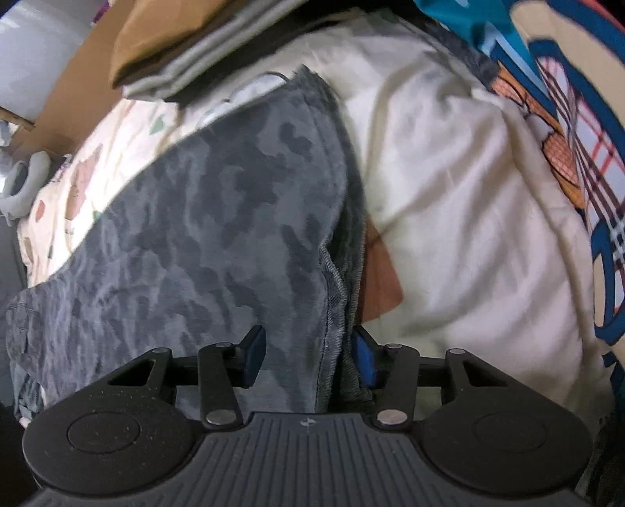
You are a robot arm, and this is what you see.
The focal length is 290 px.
Question: What's the camera's distance to the spot at column 438, row 217?
(A) 14.7 centimeters
(B) 8.2 centimeters
(C) 47.5 centimeters
(D) 26.5 centimeters
Answer: A

Question: How far back from the lens is the spot at column 166, row 197?
(A) 18.1 centimeters
(B) 26.4 centimeters
Answer: B

Question: Between the spot at column 516, row 153 and the spot at column 298, row 141, which is at greater depth?
(A) the spot at column 516, row 153
(B) the spot at column 298, row 141
Answer: B

Question: What's the distance from my viewpoint to the spot at column 368, row 104?
(A) 18.0 centimeters
(B) 39.0 centimeters
Answer: A

Question: What's the distance to the spot at column 362, row 70 from the camera position?
(A) 18.9 centimeters
(B) 39.6 centimeters
Answer: A

Question: Where along the depth axis is the spot at column 374, row 281, counting from the camera?
(A) 15.9 centimeters
(B) 7.8 centimeters
Answer: A

Question: In three-dimensional space, how far apart are the spot at column 362, row 70 and the spot at column 298, row 141?
(A) 32.4 centimeters
(B) 8.1 centimeters
(C) 4.0 centimeters
(D) 16.2 centimeters
Answer: B

